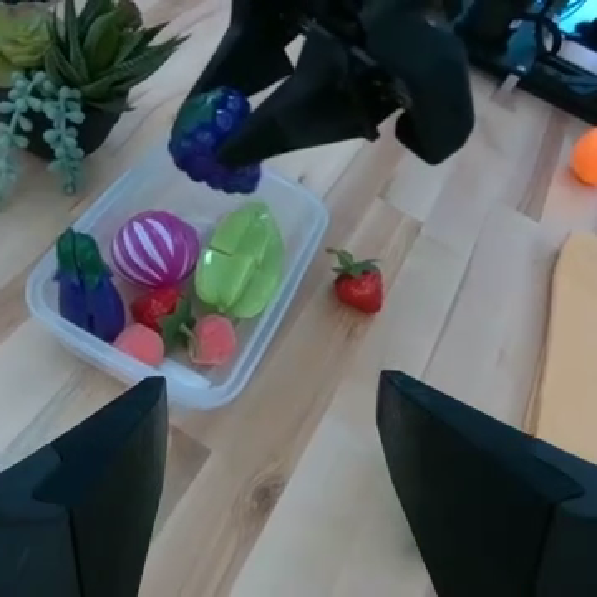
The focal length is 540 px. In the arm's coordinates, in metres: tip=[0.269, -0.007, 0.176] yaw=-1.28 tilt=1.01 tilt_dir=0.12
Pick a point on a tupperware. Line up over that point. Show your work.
Tupperware: at (191, 395)
Spot straight below the gripper: (143, 570)
Error right in the picture ≈ 0.009 m
Error up in the picture ≈ 0.065 m
Picture right, in the arm's axes = (cos(yaw), sin(yaw)) = (cos(-1.28), sin(-1.28)) = (0.287, -0.958)
Picture up, in the arm's axes = (-sin(yaw), cos(yaw)) = (0.958, 0.287)
Move = error right × picture right + error up × picture up = 0.009 × (0.287, -0.958) + 0.065 × (0.958, 0.287) = (0.065, 0.010) m
New position = tip + move = (0.269, -0.007) + (0.065, 0.010) = (0.334, 0.003) m
Distance to move = √(0.065² + 0.010²) = 0.066 m
Already lined up (within 0.02 m)? 0.066 ≥ 0.02, so no
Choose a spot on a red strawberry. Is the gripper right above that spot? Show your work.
Red strawberry: at (357, 284)
Spot straight below the gripper: (143, 570)
Error right in the picture ≈ 0.121 m
Error up in the picture ≈ 0.170 m
Picture right, in the arm's axes = (cos(yaw), sin(yaw)) = (cos(-1.28), sin(-1.28)) = (0.287, -0.958)
Picture up, in the arm's axes = (-sin(yaw), cos(yaw)) = (0.958, 0.287)
Move = error right × picture right + error up × picture up = 0.121 × (0.287, -0.958) + 0.170 × (0.958, 0.287) = (0.198, -0.067) m
New position = tip + move = (0.269, -0.007) + (0.198, -0.067) = (0.467, -0.074) m
Distance to move = √(0.198² + (-0.067)²) = 0.209 m
Lined up (within 0.02 m)? 0.209 ≥ 0.02, so no
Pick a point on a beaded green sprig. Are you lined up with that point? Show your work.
Beaded green sprig: at (37, 97)
Spot straight below the gripper: (143, 570)
Error right in the picture ≈ -0.099 m
Error up in the picture ≈ 0.253 m
Picture right, in the arm's axes = (cos(yaw), sin(yaw)) = (cos(-1.28), sin(-1.28)) = (0.287, -0.958)
Picture up, in the arm's axes = (-sin(yaw), cos(yaw)) = (0.958, 0.287)
Move = error right × picture right + error up × picture up = -0.099 × (0.287, -0.958) + 0.253 × (0.958, 0.287) = (0.214, 0.167) m
New position = tip + move = (0.269, -0.007) + (0.214, 0.167) = (0.483, 0.160) m
Distance to move = √(0.214² + 0.167²) = 0.271 m
Lined up (within 0.02 m)? 0.271 ≥ 0.02, so no
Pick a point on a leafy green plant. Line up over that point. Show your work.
Leafy green plant: at (103, 52)
Spot straight below the gripper: (143, 570)
Error right in the picture ≈ -0.061 m
Error up in the picture ≈ 0.265 m
Picture right, in the arm's axes = (cos(yaw), sin(yaw)) = (cos(-1.28), sin(-1.28)) = (0.287, -0.958)
Picture up, in the arm's axes = (-sin(yaw), cos(yaw)) = (0.958, 0.287)
Move = error right × picture right + error up × picture up = -0.061 × (0.287, -0.958) + 0.265 × (0.958, 0.287) = (0.236, 0.134) m
New position = tip + move = (0.269, -0.007) + (0.236, 0.134) = (0.505, 0.127) m
Distance to move = √(0.236² + 0.134²) = 0.271 m
Already lined up (within 0.02 m)? 0.271 ≥ 0.02, so no
